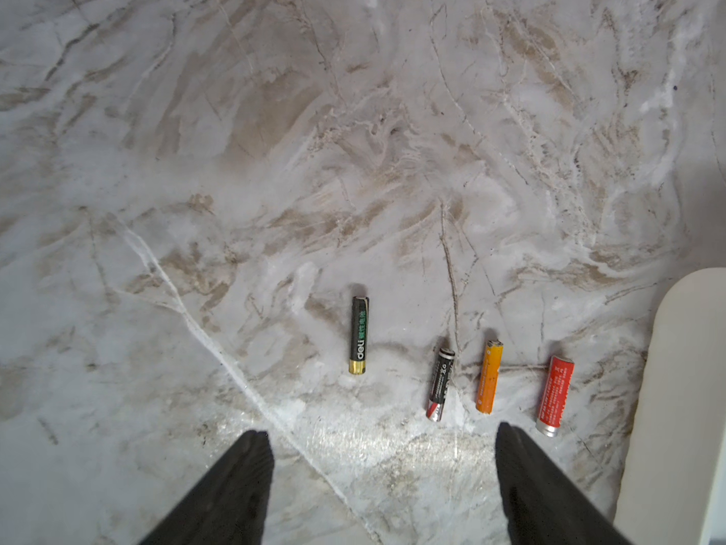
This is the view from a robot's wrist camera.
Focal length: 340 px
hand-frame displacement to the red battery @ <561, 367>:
4.6 in right / 3.0 in down / 4.2 in forward
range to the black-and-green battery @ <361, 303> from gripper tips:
4.4 in
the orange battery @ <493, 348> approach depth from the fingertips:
4.2 in
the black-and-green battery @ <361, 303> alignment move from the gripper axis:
0.5 in left / 1.2 in down
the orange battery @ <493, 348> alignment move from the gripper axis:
2.7 in right / 2.5 in down
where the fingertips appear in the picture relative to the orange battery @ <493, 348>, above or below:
below
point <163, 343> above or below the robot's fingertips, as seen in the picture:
above
